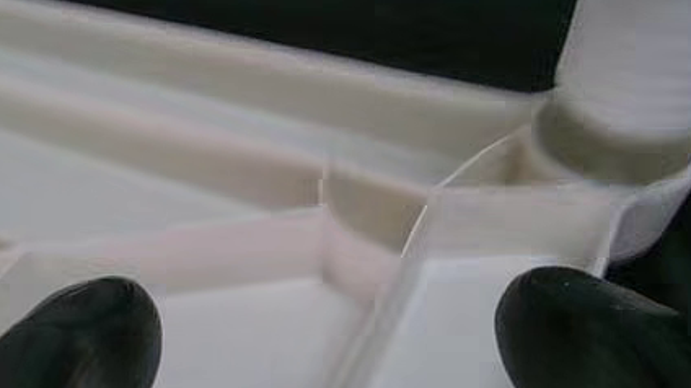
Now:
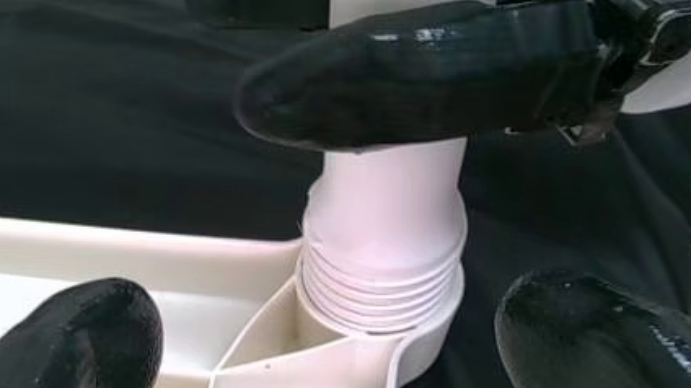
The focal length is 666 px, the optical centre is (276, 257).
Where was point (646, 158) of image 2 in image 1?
out of view
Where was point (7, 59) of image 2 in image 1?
out of view
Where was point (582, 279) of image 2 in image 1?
on the gripper
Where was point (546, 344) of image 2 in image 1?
on the gripper
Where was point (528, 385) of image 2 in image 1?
on the gripper
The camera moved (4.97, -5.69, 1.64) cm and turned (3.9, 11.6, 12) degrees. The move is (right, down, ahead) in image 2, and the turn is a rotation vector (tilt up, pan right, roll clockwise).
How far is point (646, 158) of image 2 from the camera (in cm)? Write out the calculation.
In image 1: out of view, so can't triangulate
Estimated depth ≈ 30.1 cm
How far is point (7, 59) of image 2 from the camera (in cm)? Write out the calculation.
In image 1: out of view, so can't triangulate
Estimated depth ≈ 38.6 cm
